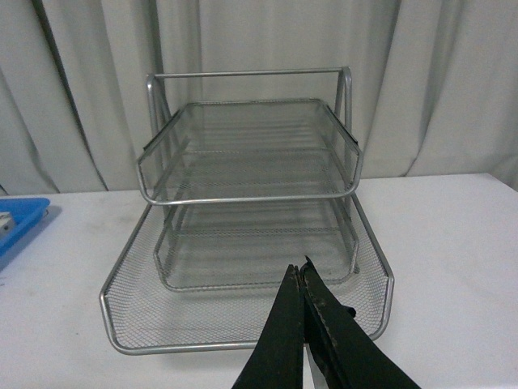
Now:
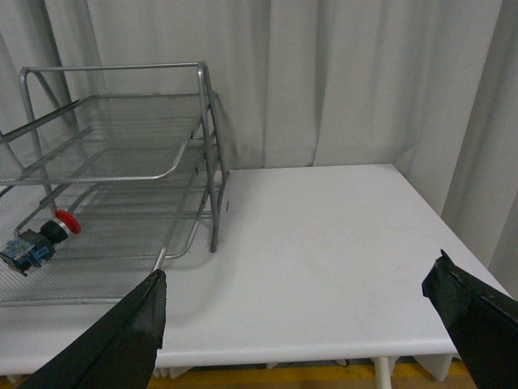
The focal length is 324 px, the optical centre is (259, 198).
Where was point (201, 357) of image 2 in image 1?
out of view
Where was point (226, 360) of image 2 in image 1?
out of view
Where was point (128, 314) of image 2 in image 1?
on the gripper
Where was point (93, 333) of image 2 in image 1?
on the gripper
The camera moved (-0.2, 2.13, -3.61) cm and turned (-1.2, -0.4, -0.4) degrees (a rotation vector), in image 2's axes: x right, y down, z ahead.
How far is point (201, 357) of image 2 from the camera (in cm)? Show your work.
Same point in image 1: out of view, so can't triangulate
Depth by eye ~ 35.8 cm
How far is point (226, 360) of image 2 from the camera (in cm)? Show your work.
Same point in image 1: out of view, so can't triangulate
Depth by eye ~ 35.7 cm
